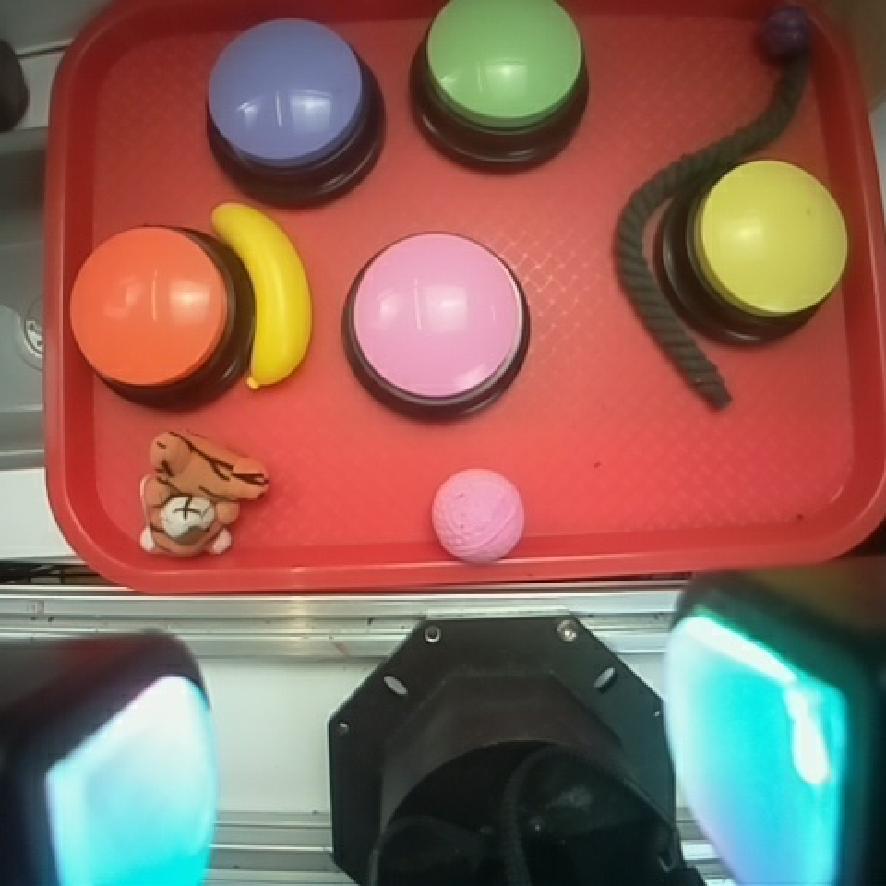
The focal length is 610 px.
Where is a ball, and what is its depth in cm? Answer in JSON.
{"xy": [477, 515], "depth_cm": 25.8}
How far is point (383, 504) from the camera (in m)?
0.288
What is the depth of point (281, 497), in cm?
28.7
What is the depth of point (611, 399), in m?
0.292
